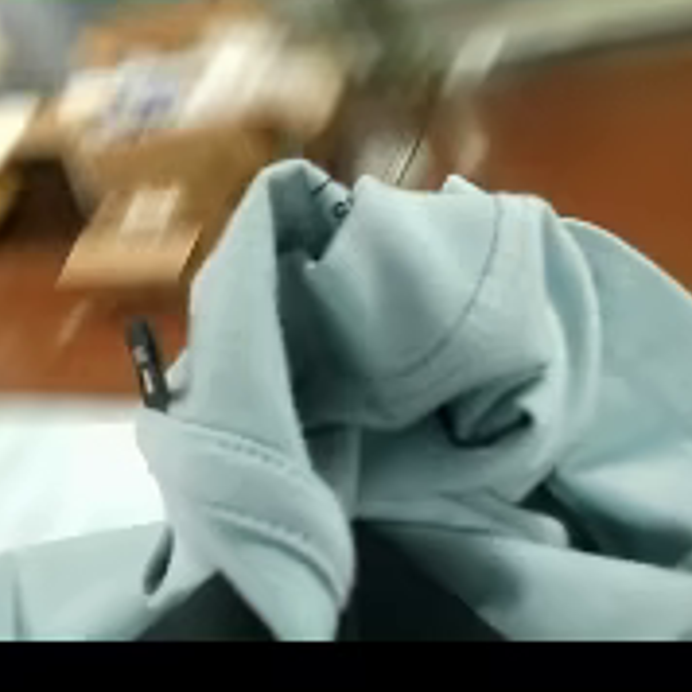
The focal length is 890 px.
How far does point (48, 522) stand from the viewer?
0.802 m

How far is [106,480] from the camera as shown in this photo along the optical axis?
2.669 feet

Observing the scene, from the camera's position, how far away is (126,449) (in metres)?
0.840

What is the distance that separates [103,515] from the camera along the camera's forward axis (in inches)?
30.91

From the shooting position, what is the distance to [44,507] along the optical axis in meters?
0.818

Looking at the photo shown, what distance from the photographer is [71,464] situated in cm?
84.6
